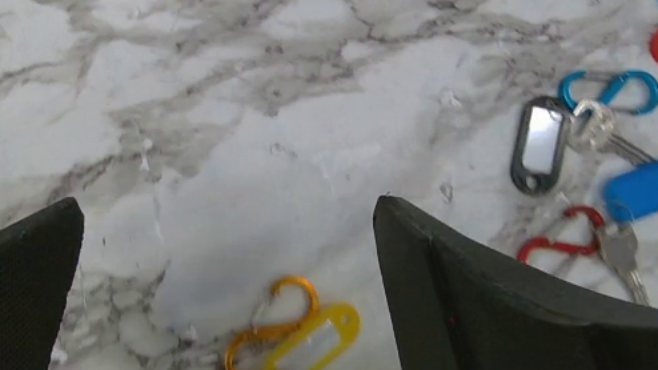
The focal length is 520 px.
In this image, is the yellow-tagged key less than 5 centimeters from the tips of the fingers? No
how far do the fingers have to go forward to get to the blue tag 5.5 centimeters
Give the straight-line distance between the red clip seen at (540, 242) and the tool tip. 16.7 centimeters
